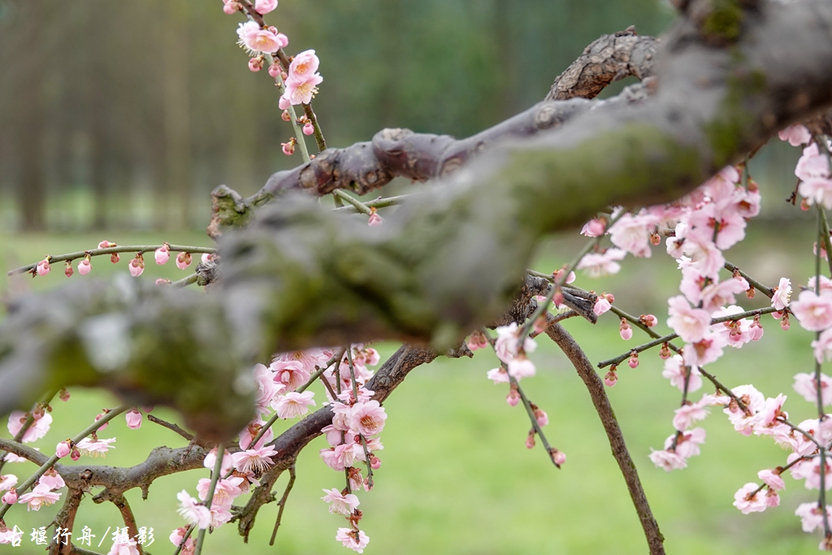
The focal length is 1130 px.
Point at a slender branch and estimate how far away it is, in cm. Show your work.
Position in the image: (112, 251)
Edge pixels: (7, 273), (215, 249)
Span in pixels = √((215 - 7)² + (273 - 249)²) = 209 px
Real span ≈ 14.0 cm
Depth = focal length · real span / span in pixels = 1130 · 14.0 / 209 = 75.7 cm
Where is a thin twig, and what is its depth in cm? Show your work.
Position in the image: (283, 504)
Edge pixels: (270, 544), (293, 464)
Span in pixels = √((293 - 270)² + (544 - 464)²) = 83 px
Real span ≈ 6.0 cm
Depth = focal length · real span / span in pixels = 1130 · 6.0 / 83 = 81.7 cm
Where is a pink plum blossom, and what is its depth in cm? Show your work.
Position in the image: (601, 263)
Edge pixels: (578, 269), (626, 255)
Span in pixels = √((626 - 578)² + (269 - 255)²) = 50 px
Real span ≈ 2.7 cm
Depth = focal length · real span / span in pixels = 1130 · 2.7 / 50 = 61.0 cm
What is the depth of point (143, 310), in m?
0.44
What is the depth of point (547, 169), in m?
0.47
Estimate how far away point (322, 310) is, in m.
0.46
